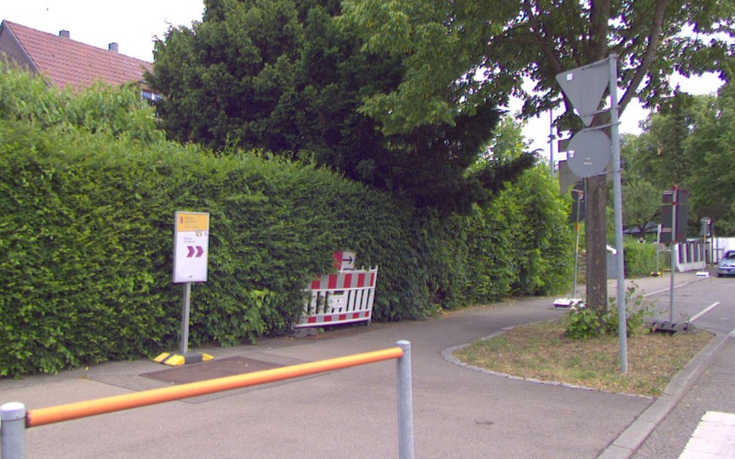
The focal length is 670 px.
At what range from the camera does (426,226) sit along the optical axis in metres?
13.4

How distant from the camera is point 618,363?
8.72 m

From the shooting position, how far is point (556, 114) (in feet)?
37.8

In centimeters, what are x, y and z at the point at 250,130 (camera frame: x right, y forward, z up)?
(-238, 1363, 195)

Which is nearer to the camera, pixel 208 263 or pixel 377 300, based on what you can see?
pixel 208 263

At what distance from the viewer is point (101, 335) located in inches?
292

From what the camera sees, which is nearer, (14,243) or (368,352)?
(14,243)

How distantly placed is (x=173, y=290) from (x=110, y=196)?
1545 mm

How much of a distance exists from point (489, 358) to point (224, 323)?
3.50m

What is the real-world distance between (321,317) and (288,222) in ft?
6.61

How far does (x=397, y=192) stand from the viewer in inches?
533

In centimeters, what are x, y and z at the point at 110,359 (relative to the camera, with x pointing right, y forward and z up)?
(-310, 779, -153)

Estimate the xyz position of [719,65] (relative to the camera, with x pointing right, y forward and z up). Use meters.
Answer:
(5.98, 13.02, 2.72)

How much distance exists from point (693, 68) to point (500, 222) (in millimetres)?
5491

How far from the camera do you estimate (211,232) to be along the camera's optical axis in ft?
29.4

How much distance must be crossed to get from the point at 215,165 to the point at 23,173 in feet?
9.51

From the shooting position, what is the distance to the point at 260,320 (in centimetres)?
991

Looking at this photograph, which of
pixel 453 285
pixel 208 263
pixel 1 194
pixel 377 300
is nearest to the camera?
pixel 1 194

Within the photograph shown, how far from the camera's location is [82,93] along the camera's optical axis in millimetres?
10001

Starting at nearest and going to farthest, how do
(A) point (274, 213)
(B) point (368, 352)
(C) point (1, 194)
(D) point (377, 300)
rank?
(C) point (1, 194) < (B) point (368, 352) < (A) point (274, 213) < (D) point (377, 300)

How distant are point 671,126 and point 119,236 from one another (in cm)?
7621

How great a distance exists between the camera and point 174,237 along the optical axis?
8011mm

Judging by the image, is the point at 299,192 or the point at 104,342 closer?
the point at 104,342
